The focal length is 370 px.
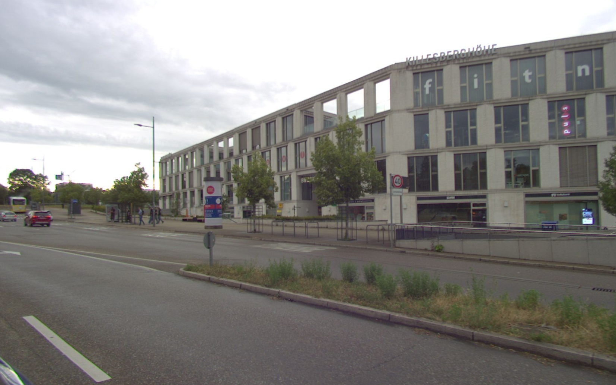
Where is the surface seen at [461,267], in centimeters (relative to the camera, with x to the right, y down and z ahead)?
(471, 224, 1124)

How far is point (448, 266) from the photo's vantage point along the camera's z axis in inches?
449

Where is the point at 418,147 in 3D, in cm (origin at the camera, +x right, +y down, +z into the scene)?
(1057, -421, 3547)

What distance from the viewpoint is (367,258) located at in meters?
13.3

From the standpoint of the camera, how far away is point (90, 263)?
35.7ft

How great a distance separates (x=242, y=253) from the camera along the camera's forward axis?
14.6 metres

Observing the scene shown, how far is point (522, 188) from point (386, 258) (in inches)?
961

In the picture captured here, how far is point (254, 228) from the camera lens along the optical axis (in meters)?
30.3

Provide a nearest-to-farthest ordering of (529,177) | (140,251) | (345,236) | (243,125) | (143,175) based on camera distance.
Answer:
(140,251) → (345,236) → (529,177) → (143,175) → (243,125)

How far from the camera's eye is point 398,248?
15843 mm

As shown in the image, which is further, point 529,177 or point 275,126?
point 275,126

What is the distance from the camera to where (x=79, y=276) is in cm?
830

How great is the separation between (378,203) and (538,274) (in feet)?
89.2

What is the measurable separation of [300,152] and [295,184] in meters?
4.11

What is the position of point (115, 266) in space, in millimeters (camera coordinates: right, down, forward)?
(-5184, 1953, 10108)

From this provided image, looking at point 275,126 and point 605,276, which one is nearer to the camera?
point 605,276

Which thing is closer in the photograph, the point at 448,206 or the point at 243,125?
the point at 448,206

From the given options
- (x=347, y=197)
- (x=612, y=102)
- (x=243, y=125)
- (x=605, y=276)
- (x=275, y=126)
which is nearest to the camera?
(x=605, y=276)

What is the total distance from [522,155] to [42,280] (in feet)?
118

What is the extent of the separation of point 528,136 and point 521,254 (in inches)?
934

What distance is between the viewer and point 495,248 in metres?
13.5

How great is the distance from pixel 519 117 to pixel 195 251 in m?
30.1

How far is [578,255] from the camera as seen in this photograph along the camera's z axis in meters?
11.7
